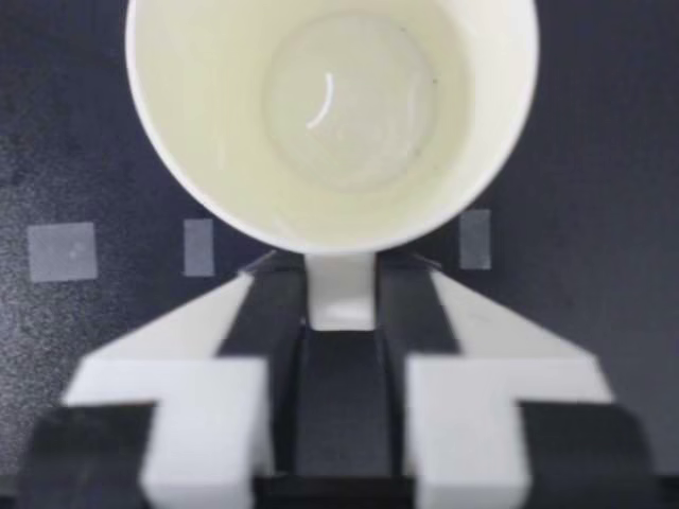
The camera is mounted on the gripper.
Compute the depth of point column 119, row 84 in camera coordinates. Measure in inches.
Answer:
Close to 8.6 in.
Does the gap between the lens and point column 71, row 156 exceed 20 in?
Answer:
No.
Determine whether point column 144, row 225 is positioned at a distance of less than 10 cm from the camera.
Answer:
No.
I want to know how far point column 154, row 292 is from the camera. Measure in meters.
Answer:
Looks like 0.225 m.
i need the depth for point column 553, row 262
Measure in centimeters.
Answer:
21.6 cm from the camera.
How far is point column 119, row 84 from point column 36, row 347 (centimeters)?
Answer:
They're about 9.3 cm apart.
